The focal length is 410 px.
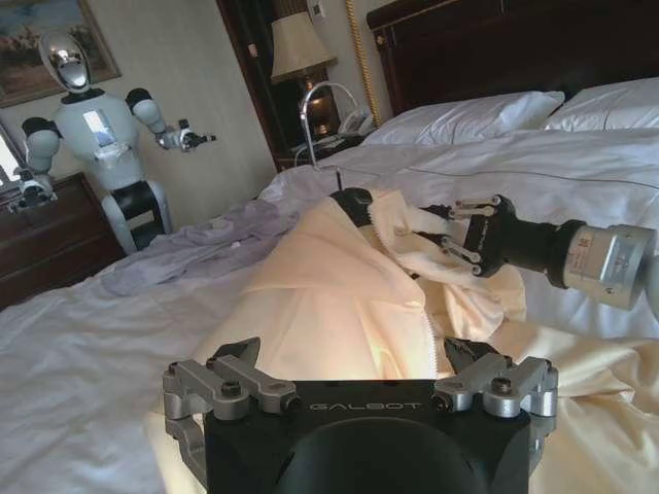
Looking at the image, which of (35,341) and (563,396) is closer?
(563,396)

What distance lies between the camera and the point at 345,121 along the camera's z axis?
7.982ft

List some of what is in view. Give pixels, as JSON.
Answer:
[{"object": "dark hanger", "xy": [355, 202]}]

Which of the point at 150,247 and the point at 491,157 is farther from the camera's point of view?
the point at 150,247

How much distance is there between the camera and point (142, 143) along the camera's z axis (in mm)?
3206

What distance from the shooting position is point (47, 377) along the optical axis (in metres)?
0.89

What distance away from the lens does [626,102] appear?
3.883ft

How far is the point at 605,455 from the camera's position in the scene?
40.6cm

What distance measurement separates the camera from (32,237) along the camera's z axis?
2.52 m

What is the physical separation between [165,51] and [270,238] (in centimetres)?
278.1

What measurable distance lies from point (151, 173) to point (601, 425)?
11.291ft

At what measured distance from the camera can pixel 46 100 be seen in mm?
2784

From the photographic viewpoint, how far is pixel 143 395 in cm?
71.0

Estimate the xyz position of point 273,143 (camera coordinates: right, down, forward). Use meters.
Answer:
(-0.549, -1.024, 3.802)

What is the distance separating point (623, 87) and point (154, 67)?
312.5 centimetres

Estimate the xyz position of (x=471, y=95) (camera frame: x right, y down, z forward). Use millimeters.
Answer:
(672, -761, 1949)

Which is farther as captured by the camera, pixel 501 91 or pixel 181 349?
pixel 501 91

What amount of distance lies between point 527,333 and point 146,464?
559 millimetres
